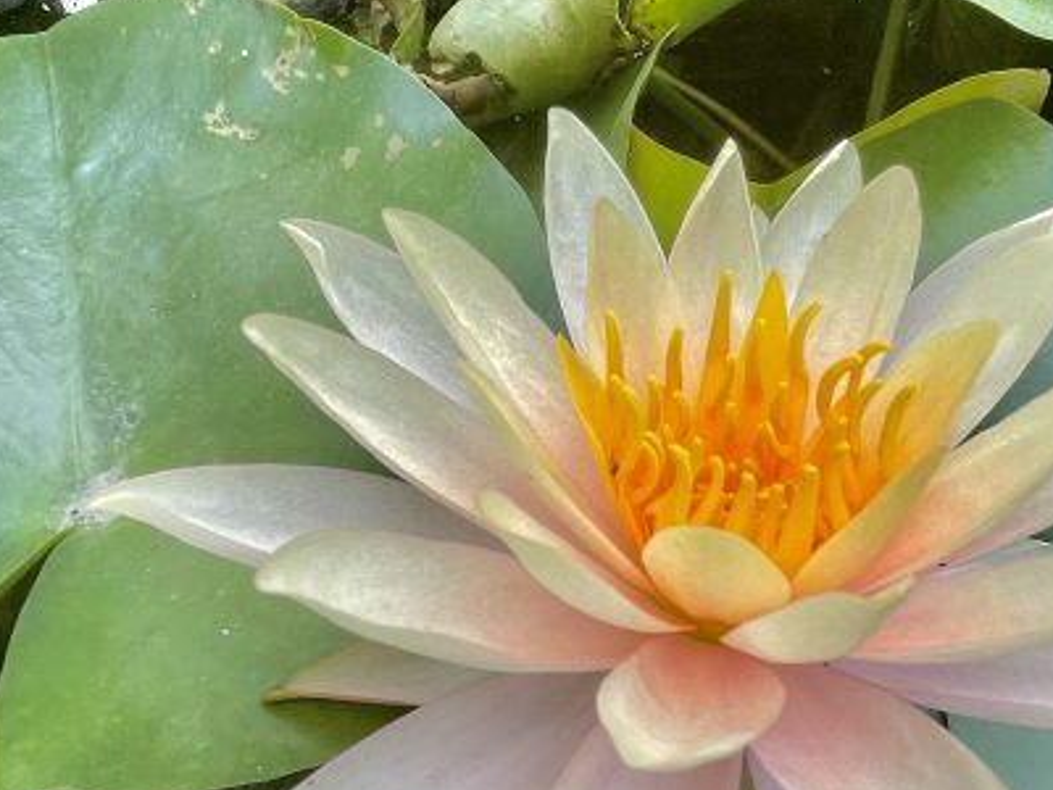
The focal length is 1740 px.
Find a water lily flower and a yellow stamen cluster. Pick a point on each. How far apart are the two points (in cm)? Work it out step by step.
Water lily flower: at (714, 638), depth ≈ 17.8 cm
Yellow stamen cluster: at (743, 430), depth ≈ 18.3 cm
Difference across the image ≈ 2.2 cm
Depth difference = 18.3 - 17.8 = 0.5 cm
Distance = √(difference across the image² + depth difference²) = √(2.2² + 0.5²) = 2.3 cm
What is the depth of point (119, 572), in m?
0.20
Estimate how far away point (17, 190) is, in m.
0.23
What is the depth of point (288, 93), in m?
0.23
